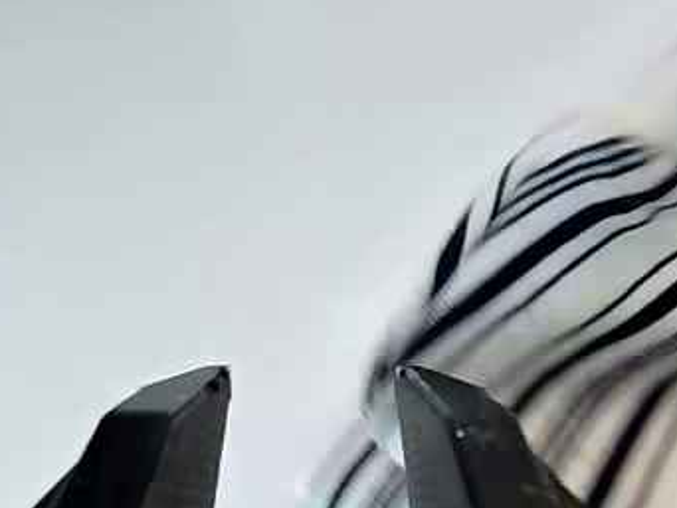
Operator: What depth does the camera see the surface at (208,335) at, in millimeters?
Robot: 168 mm
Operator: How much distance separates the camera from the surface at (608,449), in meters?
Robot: 0.123 m
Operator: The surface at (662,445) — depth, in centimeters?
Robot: 12.0 cm
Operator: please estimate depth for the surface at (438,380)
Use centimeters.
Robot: 8.7 cm
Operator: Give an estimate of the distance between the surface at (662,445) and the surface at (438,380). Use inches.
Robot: 2.6 in
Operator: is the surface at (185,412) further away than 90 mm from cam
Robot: No
